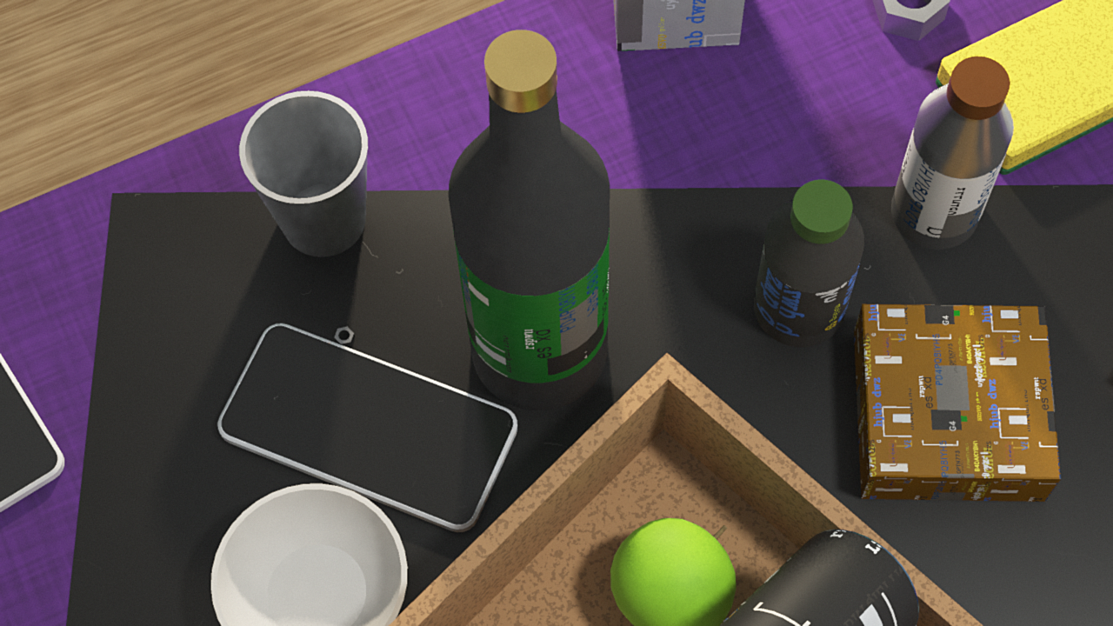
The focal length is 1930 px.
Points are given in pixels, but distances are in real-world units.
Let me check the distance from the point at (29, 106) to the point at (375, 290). 1.038 m.
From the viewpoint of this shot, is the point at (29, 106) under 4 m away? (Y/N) Y.
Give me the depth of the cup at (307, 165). 1.098 m.
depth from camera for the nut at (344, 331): 1.078 m.
